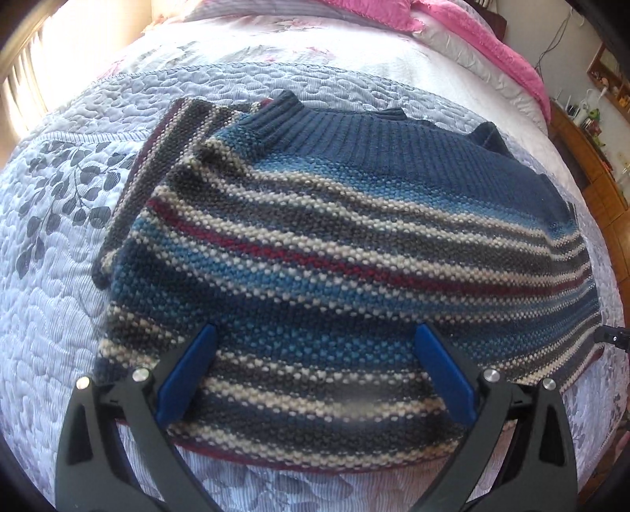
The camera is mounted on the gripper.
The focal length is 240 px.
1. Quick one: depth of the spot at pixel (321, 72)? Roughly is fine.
24 centimetres.
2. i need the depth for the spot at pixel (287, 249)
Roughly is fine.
12 centimetres.
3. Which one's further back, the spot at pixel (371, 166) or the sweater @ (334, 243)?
The spot at pixel (371, 166).
